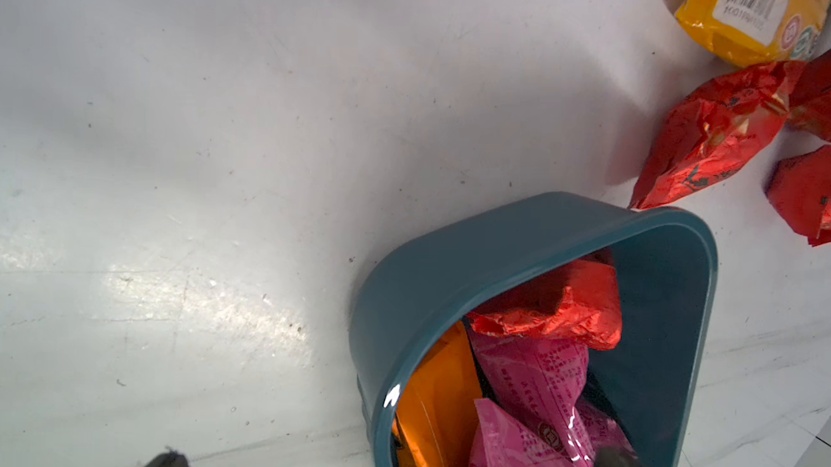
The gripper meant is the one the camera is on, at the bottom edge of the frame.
1. Tell me how to nudge the arm so it's aiming right at the white barcode label at pixel (753,6). No need to be exact.
right 17 cm, up 8 cm
2. From where this photo was taken, how far away is the white barcode label at pixel (753,6)? No need to be exact.
~19 cm
